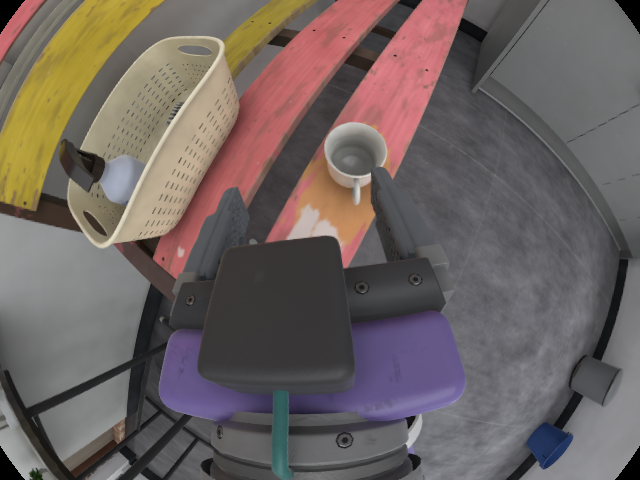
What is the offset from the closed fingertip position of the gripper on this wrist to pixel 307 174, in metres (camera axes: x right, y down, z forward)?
(-0.007, -0.056, 0.148)

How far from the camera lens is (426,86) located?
0.300 meters

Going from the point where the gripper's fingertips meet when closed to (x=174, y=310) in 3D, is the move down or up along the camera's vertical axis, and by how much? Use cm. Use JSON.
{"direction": "down", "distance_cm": 5.8}

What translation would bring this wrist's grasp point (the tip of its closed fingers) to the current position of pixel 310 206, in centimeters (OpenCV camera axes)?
(-0.3, -1.2, 14.5)

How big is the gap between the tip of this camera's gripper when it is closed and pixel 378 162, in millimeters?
128

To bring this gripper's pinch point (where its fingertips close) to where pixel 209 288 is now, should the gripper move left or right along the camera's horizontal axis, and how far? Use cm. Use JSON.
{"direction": "left", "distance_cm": 3.1}

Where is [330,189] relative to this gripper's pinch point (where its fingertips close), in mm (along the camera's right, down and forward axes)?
(24, -35, 145)

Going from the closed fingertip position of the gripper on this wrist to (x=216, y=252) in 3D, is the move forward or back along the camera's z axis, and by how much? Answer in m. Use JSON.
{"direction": "back", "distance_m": 0.049}

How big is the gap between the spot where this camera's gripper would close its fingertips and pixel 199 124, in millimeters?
183

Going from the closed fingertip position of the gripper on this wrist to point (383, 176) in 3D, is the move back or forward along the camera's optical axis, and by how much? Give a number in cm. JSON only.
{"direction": "back", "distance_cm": 2.3}

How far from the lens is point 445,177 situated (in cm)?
75.2

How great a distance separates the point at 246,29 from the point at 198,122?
13.38 inches

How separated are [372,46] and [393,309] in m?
1.225

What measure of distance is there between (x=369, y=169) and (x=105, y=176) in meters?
0.344

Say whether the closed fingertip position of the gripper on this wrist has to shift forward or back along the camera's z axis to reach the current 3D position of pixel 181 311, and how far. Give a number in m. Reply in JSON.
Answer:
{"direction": "back", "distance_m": 0.085}

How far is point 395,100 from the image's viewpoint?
301mm

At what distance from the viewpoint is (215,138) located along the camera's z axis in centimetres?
27.3

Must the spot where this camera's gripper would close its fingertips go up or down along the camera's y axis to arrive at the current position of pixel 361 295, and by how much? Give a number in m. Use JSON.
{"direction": "down", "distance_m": 0.049}

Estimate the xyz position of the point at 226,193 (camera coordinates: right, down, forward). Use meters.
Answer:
(-0.062, -0.031, 0.141)

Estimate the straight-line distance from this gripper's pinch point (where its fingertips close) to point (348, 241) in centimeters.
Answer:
15.1
